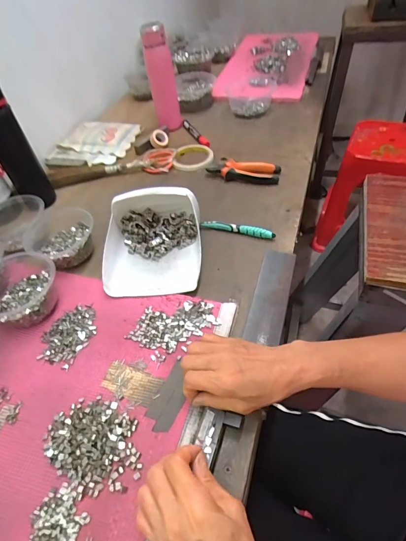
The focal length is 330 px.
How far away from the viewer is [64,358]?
444 mm

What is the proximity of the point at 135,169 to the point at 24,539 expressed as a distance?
0.648 meters

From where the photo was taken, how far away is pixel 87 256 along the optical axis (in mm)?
574

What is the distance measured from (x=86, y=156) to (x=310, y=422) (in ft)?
2.456

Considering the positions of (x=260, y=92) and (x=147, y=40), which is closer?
(x=147, y=40)

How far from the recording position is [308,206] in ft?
5.491

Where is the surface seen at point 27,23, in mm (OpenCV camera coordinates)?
(-374, -527, 715)

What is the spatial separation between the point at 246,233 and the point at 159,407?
1.041 feet

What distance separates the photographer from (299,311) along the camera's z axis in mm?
1157

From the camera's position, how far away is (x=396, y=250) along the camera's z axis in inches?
22.44

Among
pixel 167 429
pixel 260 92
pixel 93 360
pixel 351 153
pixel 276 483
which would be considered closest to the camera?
pixel 167 429

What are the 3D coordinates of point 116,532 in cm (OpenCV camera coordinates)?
(-8.3, 24.9, 31.9)

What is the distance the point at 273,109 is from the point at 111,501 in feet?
2.936

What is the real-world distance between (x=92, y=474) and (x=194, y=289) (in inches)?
10.20

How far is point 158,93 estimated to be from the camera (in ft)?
2.650

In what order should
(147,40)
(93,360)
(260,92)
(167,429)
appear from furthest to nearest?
1. (260,92)
2. (147,40)
3. (93,360)
4. (167,429)

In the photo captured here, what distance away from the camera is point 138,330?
462 millimetres

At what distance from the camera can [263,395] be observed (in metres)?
0.337

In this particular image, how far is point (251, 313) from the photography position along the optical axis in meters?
0.468

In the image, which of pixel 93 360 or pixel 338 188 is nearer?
pixel 93 360

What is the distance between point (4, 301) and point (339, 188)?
117.3 cm

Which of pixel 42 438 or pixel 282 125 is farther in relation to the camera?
pixel 282 125

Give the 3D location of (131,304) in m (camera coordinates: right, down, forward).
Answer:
(-0.106, 0.050, 0.495)
